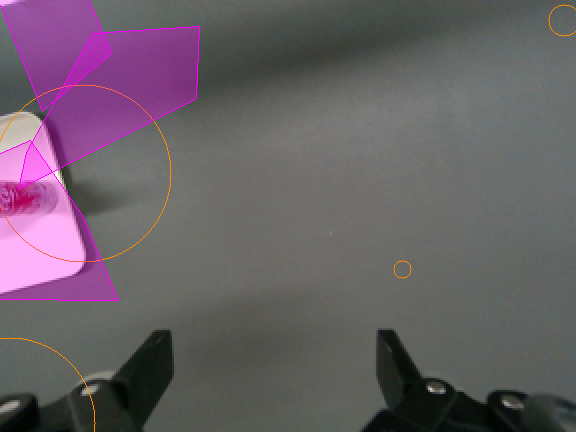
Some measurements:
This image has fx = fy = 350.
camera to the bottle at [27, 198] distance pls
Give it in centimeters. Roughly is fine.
50 centimetres.
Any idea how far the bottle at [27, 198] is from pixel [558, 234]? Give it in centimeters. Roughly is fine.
The distance is about 80 centimetres.
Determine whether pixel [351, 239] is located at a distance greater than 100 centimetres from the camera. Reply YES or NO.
NO
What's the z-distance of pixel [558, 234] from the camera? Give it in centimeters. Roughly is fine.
54 centimetres.
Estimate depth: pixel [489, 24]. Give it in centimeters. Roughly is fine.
51 centimetres or so.
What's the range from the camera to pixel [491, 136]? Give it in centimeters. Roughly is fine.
I'd estimate 53 centimetres.
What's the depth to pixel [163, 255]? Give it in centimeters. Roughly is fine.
The camera is 55 centimetres from pixel [163, 255].
